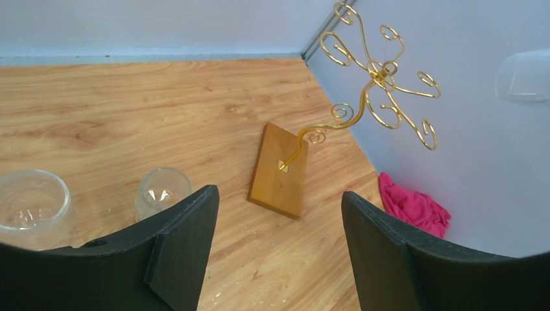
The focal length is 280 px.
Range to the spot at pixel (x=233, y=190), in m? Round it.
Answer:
0.56m.
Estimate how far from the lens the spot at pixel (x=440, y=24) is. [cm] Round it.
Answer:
69cm.
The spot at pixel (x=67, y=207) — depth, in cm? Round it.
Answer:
26cm.
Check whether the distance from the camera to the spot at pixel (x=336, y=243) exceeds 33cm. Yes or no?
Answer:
Yes.
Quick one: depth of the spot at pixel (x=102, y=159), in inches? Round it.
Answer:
18in.
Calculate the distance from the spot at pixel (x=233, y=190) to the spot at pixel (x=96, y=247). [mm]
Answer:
499mm.
